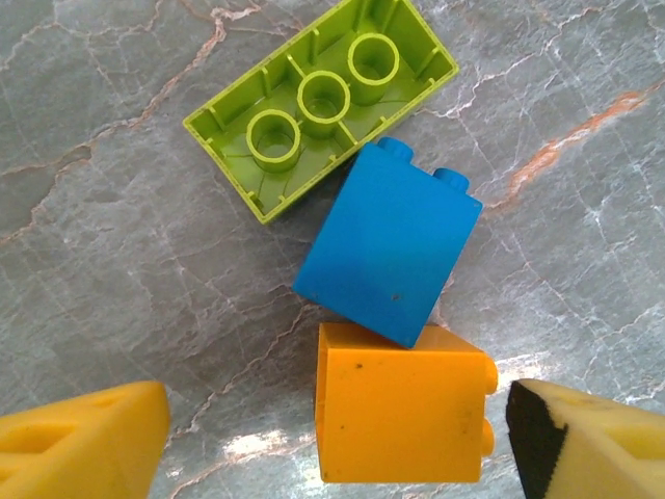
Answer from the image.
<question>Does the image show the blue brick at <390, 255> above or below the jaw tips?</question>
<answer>Above</answer>
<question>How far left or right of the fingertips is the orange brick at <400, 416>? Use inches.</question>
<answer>Right: 0.6 in</answer>
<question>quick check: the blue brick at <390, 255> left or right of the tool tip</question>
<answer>Right</answer>
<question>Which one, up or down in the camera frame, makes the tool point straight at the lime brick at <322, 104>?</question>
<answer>Up</answer>
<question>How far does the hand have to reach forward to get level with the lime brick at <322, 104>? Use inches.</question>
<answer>Roughly 2.2 in</answer>
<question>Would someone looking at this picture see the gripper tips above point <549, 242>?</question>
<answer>No</answer>
